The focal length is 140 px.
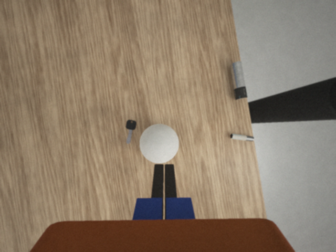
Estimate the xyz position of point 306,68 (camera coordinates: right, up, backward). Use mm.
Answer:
(953, 396, -942)

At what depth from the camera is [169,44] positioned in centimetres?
27.2

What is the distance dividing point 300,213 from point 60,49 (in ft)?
4.865

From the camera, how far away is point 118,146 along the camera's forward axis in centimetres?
26.4

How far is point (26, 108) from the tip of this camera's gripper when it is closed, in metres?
0.290

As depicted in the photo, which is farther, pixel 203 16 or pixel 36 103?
pixel 203 16

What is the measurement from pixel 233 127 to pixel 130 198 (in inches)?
9.68

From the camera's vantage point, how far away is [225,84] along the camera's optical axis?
27.7cm

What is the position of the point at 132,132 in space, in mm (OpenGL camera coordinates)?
(-70, -13, -265)

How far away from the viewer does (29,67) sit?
25.6 cm

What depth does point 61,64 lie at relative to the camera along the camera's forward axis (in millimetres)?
260

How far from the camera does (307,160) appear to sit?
934 mm

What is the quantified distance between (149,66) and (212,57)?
129mm

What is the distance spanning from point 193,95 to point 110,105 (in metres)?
0.163

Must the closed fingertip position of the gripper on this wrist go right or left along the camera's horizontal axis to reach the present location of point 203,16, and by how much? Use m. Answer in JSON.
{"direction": "right", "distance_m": 0.077}

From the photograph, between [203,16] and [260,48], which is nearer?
[203,16]

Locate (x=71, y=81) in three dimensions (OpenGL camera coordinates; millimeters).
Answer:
(-184, 85, -260)

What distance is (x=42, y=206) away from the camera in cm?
25.5

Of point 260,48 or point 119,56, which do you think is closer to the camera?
point 119,56

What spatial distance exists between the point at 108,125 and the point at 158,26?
0.722 ft

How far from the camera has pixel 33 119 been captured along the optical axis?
10.07 inches

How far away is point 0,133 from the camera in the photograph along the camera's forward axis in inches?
9.93

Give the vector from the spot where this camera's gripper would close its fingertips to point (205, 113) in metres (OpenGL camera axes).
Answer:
(0.080, 0.073, -0.119)

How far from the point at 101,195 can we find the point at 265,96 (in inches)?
42.46
